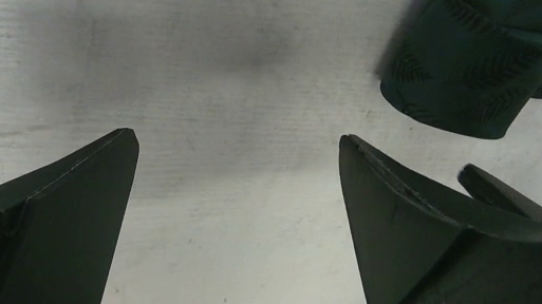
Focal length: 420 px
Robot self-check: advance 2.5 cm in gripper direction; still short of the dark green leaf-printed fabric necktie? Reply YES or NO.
YES
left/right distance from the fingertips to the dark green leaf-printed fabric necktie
About 10.0 cm right.
